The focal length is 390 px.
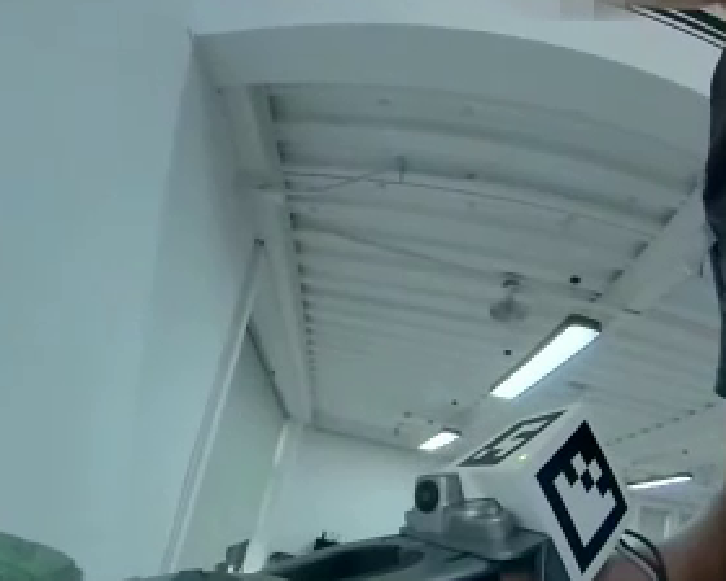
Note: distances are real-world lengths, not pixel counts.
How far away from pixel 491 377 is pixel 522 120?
99.91 inches

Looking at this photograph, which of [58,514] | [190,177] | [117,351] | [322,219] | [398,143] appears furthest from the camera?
[322,219]

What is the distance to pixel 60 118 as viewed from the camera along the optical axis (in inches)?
23.79

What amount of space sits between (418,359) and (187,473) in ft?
8.12

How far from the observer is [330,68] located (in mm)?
1231

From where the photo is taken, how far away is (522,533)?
162 millimetres

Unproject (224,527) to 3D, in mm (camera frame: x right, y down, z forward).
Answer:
(-1027, 1966, 2725)

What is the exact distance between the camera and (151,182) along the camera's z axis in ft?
3.21

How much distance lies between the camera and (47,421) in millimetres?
596

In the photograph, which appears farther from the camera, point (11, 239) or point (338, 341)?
point (338, 341)

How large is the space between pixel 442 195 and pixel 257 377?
207.3 centimetres

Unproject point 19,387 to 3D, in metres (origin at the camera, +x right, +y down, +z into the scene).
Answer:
(-0.621, 0.161, 0.518)

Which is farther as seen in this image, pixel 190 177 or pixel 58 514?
pixel 190 177

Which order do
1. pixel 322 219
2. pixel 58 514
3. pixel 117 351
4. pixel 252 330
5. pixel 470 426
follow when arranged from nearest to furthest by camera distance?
1. pixel 58 514
2. pixel 117 351
3. pixel 322 219
4. pixel 252 330
5. pixel 470 426

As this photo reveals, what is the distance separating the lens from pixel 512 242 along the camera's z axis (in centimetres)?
221.8

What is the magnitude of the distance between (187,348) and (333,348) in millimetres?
2387

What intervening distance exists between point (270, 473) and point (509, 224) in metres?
4.04

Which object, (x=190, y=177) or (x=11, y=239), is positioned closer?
(x=11, y=239)

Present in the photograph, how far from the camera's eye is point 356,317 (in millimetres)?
3139

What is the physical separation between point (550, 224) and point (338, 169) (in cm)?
106.1

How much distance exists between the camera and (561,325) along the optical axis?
223.6 centimetres

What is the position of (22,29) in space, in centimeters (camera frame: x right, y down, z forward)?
(-52.2, -50.8, 47.5)

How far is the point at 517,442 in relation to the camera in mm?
198
